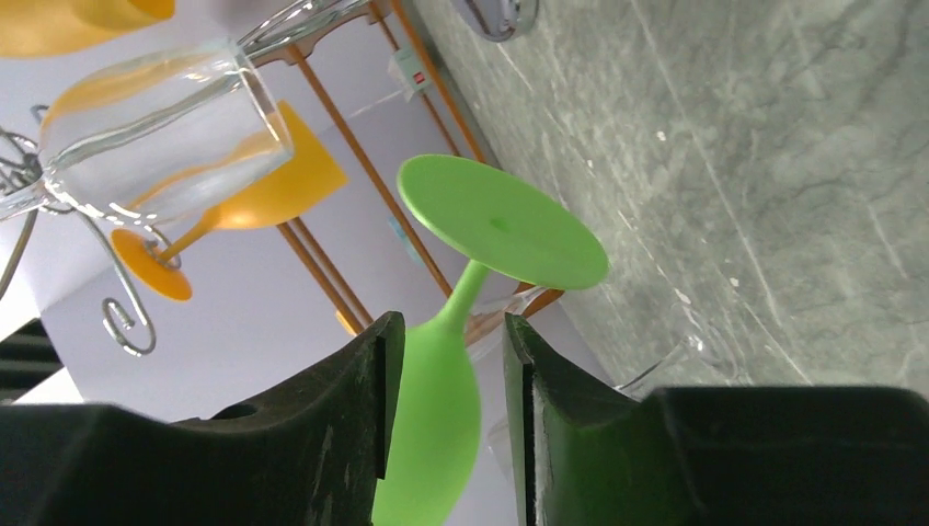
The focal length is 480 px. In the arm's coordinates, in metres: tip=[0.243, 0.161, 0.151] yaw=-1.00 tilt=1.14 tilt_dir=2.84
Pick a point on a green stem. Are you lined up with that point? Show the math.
Green stem: pixel (452, 315)
Going straight down, the gripper lands at: (562, 255)
Error right in the image: about -0.003 m
Error up in the image: about -0.024 m
Image right, in the arm's axes = (cos(yaw), sin(yaw)) = (cos(-1.00), sin(-1.00)) = (0.540, -0.841)
Image up, in the arm's axes = (-sin(yaw), cos(yaw)) = (0.841, 0.540)
Move = error right * image right + error up * image up = -0.003 * (0.540, -0.841) + (-0.024) * (0.841, 0.540) = (-0.022, -0.010) m
Goal = tip + move = (0.243, 0.161) + (-0.022, -0.010) = (0.221, 0.151) m
Distance to move = sqrt((-0.022)^2 + (-0.010)^2) = 0.024 m
Lined up (within 0.02 m)? 0.024 >= 0.02, so no
